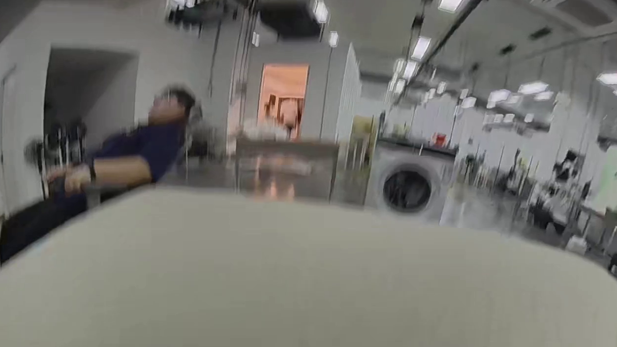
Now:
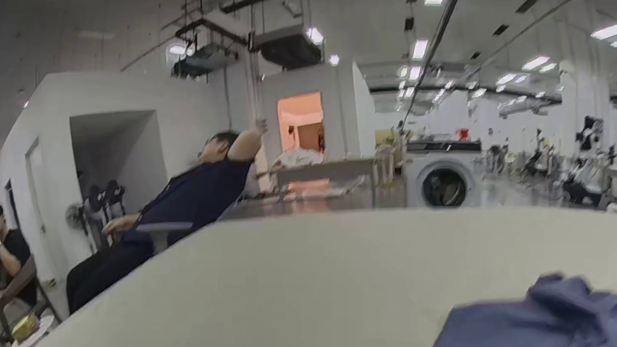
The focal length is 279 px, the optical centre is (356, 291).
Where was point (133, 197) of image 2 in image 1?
[94, 140]
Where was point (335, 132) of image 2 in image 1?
[315, 110]
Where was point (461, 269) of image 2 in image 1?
[388, 309]
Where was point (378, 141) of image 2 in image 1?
[355, 127]
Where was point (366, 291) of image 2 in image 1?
[263, 321]
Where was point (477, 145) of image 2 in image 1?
[452, 153]
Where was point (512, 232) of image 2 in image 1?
[464, 262]
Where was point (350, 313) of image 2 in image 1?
out of view
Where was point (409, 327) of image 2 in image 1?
out of view
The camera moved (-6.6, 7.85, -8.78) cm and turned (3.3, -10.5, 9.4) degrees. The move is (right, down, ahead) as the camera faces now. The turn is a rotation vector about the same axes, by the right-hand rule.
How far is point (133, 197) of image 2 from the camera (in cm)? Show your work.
In image 1: (94, 140)
Lens distortion: too large to triangulate
Estimated depth ≈ 441.9 cm
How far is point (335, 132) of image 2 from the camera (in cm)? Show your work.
In image 1: (315, 110)
Lens distortion: too large to triangulate
Estimated depth ≈ 606.3 cm
